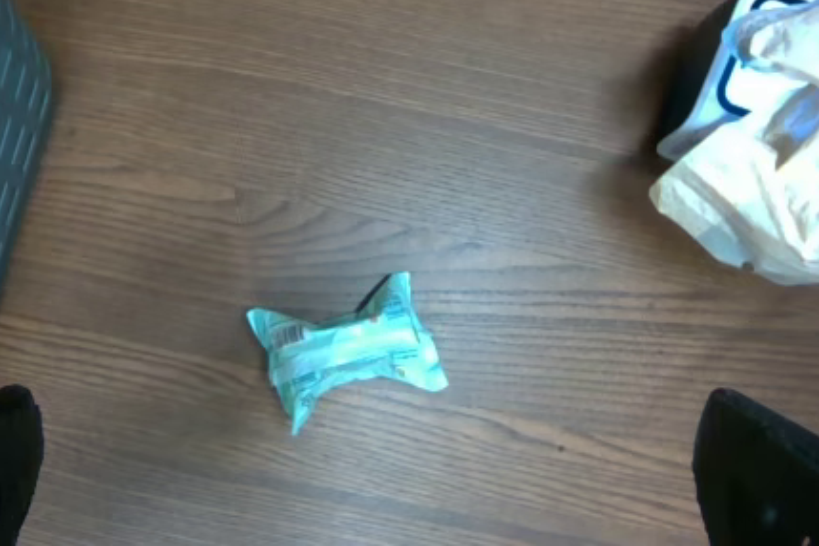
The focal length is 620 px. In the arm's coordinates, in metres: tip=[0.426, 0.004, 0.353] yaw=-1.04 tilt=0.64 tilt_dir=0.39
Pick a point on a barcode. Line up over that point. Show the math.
Barcode: at (287, 336)
Going straight down, the gripper lands at: (308, 340)
Error right in the picture ~ -0.013 m
Error up in the picture ~ 0.002 m
Picture right, in the arm's axes = (cos(yaw), sin(yaw)) = (cos(-1.04), sin(-1.04)) = (0.506, -0.862)
Picture up, in the arm's axes = (-sin(yaw), cos(yaw)) = (0.862, 0.506)
Move = error right * picture right + error up * picture up = -0.013 * (0.506, -0.862) + 0.002 * (0.862, 0.506) = (-0.005, 0.012) m
Goal = tip + move = (0.426, 0.004) + (-0.005, 0.012) = (0.421, 0.016) m
Distance to move = sqrt((-0.005)**2 + 0.012**2) = 0.013 m
Lined up to begin with (within 0.02 m)? 0.013 < 0.02, so yes
